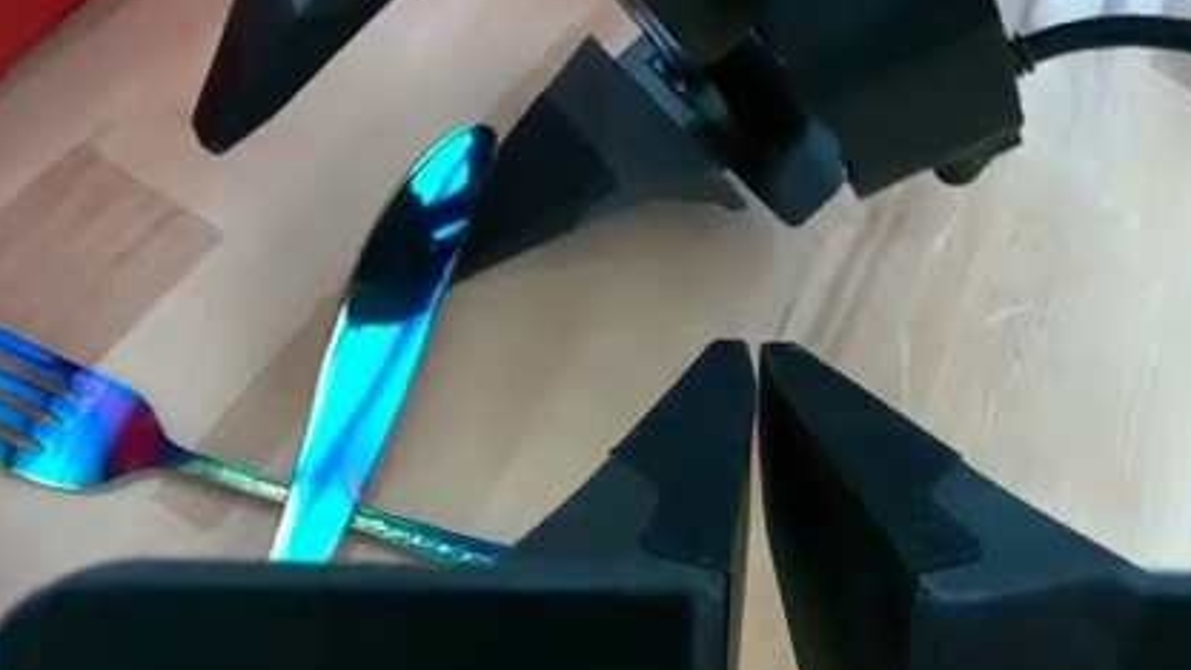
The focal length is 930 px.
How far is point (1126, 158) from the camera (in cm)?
33.7
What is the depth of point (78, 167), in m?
0.22
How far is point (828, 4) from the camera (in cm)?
17.0
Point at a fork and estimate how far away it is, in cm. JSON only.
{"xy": [67, 430], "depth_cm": 18.9}
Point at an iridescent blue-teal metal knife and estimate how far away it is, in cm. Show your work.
Pixel: (402, 276)
Opposite edges: (333, 326), (419, 358)
Apparent size = sqrt((419 - 333)**2 + (358 - 326)**2) = 92 px
True size ~ 2.1 cm
Distance from the camera = focal length * true size / apparent size = 930 * 2.1 / 92 = 21.2 cm
